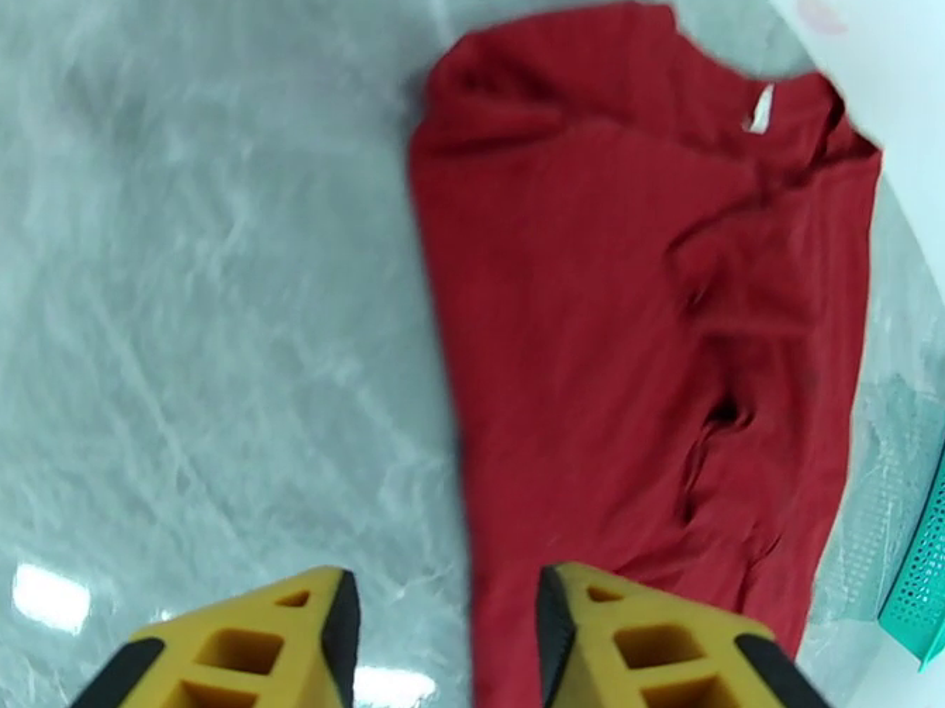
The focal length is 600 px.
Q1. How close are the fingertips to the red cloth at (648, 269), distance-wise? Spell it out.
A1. seventeen centimetres

